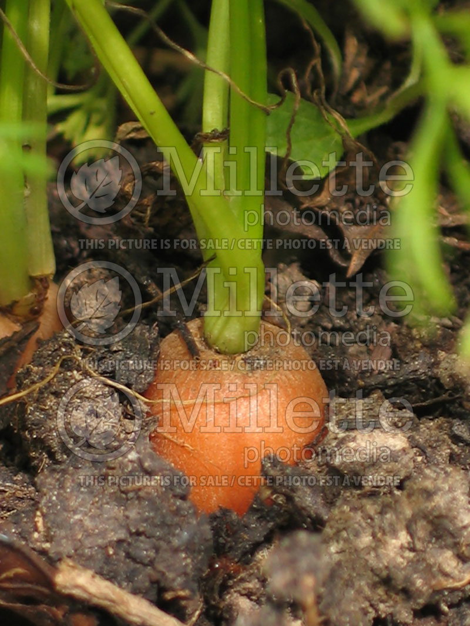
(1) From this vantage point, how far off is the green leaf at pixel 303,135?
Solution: About 18.6 centimeters.
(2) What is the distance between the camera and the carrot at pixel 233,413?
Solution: About 17.0 centimeters.
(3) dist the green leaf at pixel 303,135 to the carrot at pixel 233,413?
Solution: About 5.4 centimeters.
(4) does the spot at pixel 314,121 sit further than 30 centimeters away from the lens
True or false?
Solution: False.
